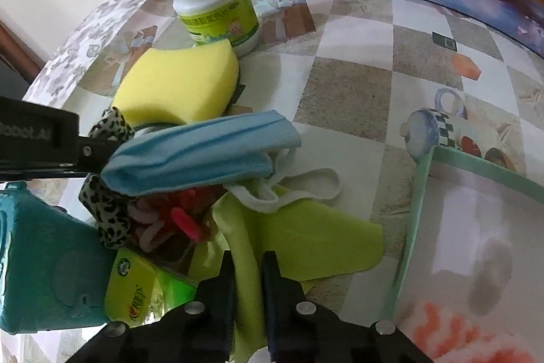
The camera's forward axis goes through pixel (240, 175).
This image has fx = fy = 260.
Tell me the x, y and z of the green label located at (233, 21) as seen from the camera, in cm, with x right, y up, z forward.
-1.0, 12.9, 16.7
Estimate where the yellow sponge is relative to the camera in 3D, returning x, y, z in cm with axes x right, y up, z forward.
-5.5, 7.5, 17.1
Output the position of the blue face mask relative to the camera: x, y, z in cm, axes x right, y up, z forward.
-1.1, 1.7, 11.2
